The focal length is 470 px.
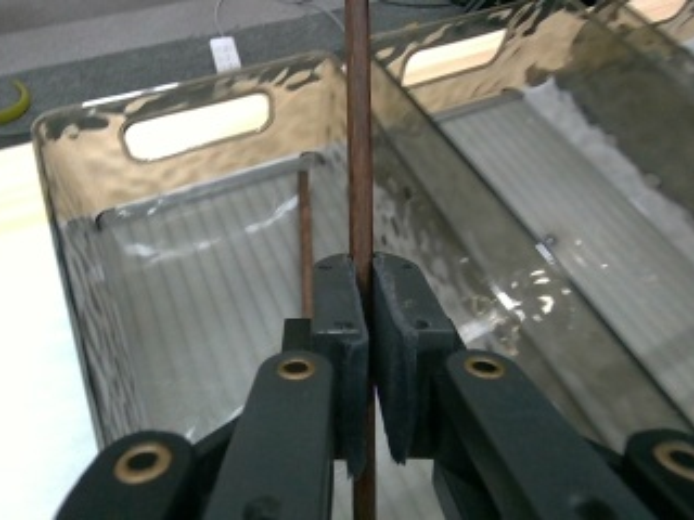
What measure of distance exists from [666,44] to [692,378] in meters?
0.205

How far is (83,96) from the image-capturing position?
4.063ft

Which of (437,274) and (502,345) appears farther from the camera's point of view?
(437,274)

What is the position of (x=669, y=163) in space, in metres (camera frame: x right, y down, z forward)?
(0.199, -0.060, 0.299)

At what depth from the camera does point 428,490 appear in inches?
8.45

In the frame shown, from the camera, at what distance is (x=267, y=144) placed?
0.295 meters

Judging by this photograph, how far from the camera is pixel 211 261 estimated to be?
0.868 ft

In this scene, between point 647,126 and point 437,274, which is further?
point 647,126

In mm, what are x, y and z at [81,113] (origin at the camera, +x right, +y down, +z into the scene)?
(-129, -71, 220)

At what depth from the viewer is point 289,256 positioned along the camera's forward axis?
272mm

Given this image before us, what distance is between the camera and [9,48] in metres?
1.320

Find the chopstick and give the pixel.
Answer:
(358, 131)

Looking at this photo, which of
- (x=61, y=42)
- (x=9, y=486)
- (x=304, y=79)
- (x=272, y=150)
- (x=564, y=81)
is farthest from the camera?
(x=61, y=42)

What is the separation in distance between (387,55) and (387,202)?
9.9 cm

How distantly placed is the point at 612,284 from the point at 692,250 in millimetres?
62

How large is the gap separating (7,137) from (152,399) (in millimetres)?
1251

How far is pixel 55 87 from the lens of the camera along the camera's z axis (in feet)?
4.087

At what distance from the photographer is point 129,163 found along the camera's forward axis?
257 millimetres
